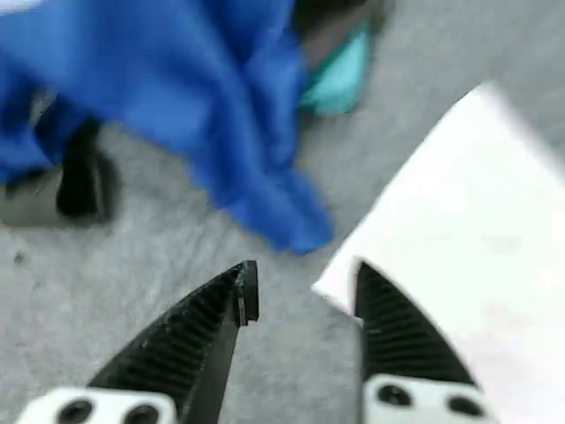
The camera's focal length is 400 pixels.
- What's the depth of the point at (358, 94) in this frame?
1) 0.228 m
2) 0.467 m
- 1) 0.228 m
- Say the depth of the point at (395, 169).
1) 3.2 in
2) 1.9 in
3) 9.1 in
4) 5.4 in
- 3) 9.1 in
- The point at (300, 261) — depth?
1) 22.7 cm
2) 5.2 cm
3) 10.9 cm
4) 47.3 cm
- 1) 22.7 cm
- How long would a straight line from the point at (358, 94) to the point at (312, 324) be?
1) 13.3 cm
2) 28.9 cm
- 1) 13.3 cm
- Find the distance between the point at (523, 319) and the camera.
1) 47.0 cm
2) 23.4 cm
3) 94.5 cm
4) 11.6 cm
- 2) 23.4 cm
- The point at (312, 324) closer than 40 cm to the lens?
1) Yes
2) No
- 1) Yes
